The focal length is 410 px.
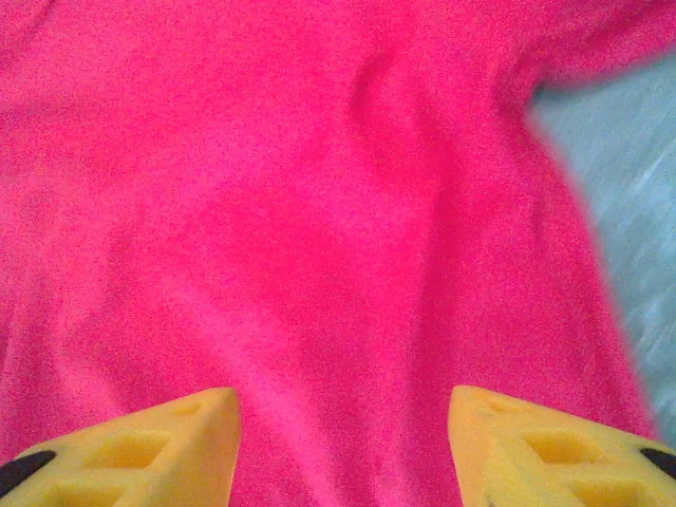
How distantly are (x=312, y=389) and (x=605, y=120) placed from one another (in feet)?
0.504

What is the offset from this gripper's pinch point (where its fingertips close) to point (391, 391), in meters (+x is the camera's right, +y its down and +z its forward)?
(0.020, 0.024, 0.078)

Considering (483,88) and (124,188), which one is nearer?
(483,88)

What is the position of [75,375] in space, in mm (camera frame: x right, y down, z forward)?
(-142, 67, 218)

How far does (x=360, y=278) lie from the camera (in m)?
0.170

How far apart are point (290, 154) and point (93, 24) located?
0.420 ft

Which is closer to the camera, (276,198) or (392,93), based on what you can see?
(392,93)

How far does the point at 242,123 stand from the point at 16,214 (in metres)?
0.159

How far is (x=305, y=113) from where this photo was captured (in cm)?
16.9

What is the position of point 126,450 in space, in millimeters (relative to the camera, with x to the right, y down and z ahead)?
(-38, 35, 71)

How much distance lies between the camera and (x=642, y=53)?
13.2cm

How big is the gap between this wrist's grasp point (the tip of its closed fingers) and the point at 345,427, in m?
0.096

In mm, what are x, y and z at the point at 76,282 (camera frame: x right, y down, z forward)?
(-146, 18, 225)

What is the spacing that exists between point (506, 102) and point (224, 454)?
0.136 m

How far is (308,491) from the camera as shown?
0.188m

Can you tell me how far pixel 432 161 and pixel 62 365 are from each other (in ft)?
0.724

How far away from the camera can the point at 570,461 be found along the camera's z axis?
0.071 meters

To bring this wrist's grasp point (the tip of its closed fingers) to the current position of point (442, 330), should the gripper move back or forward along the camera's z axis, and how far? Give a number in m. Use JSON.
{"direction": "forward", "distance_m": 0.068}

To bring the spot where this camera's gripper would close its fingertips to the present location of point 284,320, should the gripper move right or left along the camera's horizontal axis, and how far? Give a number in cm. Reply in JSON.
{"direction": "left", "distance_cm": 2.6}

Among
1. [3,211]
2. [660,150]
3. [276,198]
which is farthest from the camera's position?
[3,211]

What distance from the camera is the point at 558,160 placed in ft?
0.470

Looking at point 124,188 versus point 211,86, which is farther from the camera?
point 124,188

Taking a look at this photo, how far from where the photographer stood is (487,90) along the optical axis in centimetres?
14.3

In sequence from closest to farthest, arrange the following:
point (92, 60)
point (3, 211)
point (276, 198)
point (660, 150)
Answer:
point (660, 150)
point (276, 198)
point (92, 60)
point (3, 211)

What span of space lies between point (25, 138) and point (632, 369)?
30.7 cm

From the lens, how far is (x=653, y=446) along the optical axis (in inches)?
2.53

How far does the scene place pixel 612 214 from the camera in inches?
5.49
